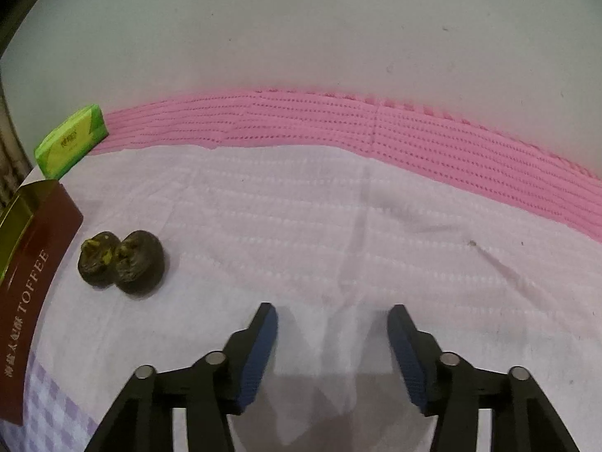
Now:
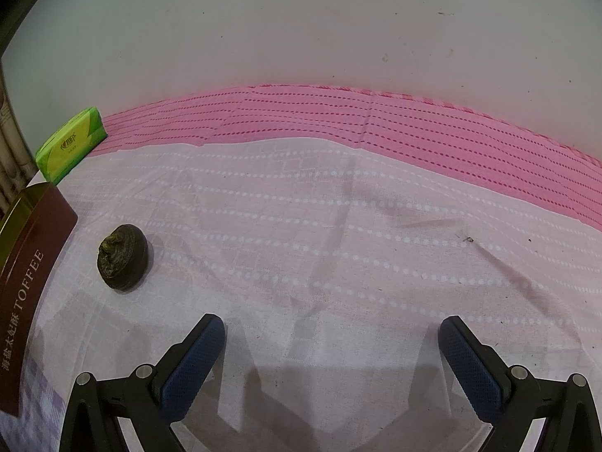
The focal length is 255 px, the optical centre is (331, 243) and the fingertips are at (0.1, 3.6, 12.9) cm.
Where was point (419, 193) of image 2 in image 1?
[427, 201]
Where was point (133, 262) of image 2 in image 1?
[154, 265]
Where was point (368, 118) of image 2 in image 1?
[374, 128]
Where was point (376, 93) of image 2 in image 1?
[379, 102]
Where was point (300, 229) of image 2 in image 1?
[324, 232]
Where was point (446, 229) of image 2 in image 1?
[452, 233]
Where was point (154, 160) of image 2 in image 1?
[165, 161]
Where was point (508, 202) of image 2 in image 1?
[503, 209]
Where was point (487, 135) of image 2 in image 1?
[483, 146]
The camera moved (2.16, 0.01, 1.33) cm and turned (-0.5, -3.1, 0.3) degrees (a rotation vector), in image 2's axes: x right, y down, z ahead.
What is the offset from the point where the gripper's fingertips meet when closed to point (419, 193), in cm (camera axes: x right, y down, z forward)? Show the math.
Same point in image 1: (427, 201)
Lens distortion: too large to triangulate
Depth ~ 15.5 cm
Right of the camera ~ 5.7 cm
Down from the camera ~ -3.2 cm
Offset = (right, down, depth) - fingertips = (5.7, -3.2, 15.5) - (0.1, 3.6, 12.9) = (5.6, -6.8, 2.6) cm
Would the fingertips close on that exact spot? no
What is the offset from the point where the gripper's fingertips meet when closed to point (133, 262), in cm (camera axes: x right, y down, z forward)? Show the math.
Same point in image 1: (154, 265)
Lens distortion: too large to triangulate
Depth ~ 11.7 cm
Right of the camera ~ -11.7 cm
Down from the camera ~ 1.1 cm
Offset = (right, down, depth) - fingertips = (-11.7, 1.1, 11.7) - (0.1, 3.6, 12.9) = (-11.8, -2.5, -1.2) cm
Would the fingertips close on that exact spot? no
